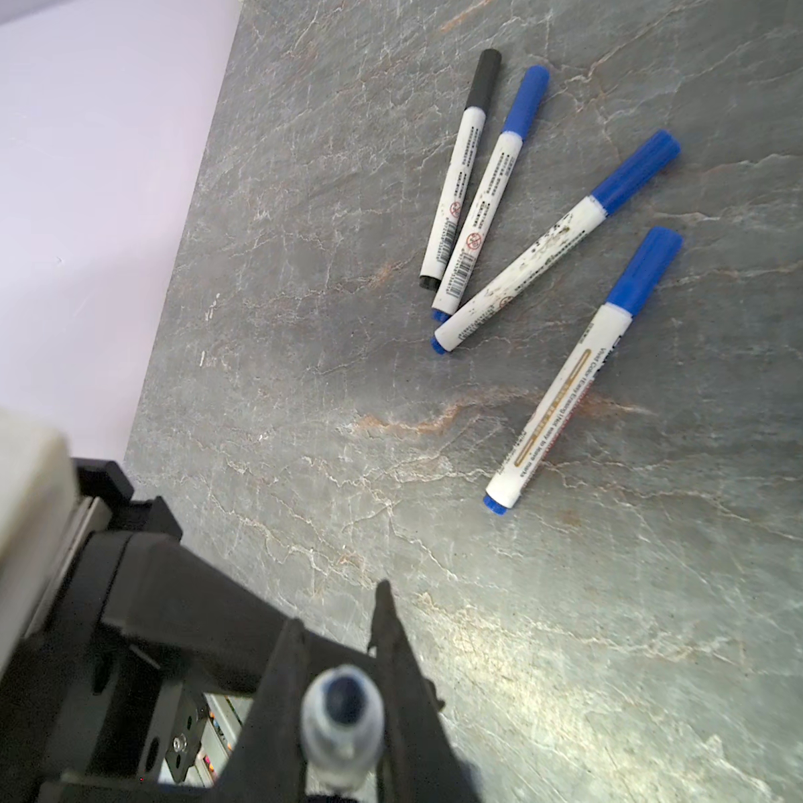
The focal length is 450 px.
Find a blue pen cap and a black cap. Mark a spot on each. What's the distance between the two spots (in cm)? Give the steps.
Blue pen cap: pixel (534, 84), depth ≈ 24.5 cm
Black cap: pixel (489, 61), depth ≈ 27.1 cm
Difference across the image ≈ 3.3 cm
Depth difference = 27.1 - 24.5 = 2.6 cm
Total distance = √(difference across the image² + depth difference²) = √(3.3² + 2.6²) = 4.2 cm
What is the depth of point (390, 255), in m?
0.32
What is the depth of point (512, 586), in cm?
22.0
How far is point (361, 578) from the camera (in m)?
0.29
